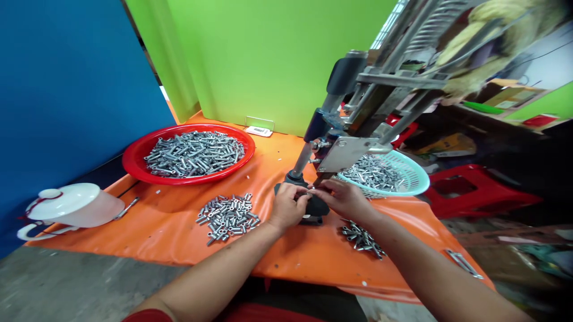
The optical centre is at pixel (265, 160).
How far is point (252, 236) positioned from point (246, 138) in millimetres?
357

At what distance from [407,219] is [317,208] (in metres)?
0.258

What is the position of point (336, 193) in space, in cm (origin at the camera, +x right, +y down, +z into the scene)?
(13.1, 8.2, 25.9)

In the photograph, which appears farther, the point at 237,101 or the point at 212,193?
the point at 237,101

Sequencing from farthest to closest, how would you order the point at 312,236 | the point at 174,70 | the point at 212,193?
the point at 174,70 > the point at 212,193 > the point at 312,236

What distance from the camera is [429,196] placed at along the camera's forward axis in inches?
45.27

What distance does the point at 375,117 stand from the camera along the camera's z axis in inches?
5.78

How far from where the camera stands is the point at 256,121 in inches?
26.79

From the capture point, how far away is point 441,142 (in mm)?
1557

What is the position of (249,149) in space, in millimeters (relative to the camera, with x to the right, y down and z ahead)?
(-50, -40, 417)

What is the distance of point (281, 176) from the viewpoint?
0.464 metres

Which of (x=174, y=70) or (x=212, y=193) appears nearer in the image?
(x=212, y=193)

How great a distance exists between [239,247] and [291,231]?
0.465ft

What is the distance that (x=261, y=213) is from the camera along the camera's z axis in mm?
357

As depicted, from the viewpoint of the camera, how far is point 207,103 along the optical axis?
0.656 metres

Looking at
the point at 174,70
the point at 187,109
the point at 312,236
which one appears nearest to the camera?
the point at 312,236

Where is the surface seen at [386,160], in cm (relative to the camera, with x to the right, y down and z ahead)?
(44.3, 0.1, 51.5)

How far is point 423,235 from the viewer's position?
360 mm

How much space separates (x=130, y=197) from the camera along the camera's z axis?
0.367m

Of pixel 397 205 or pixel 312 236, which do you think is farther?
pixel 397 205

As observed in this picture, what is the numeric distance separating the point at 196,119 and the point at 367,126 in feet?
2.526

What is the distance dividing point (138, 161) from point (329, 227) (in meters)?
0.534

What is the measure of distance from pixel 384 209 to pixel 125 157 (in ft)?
2.329
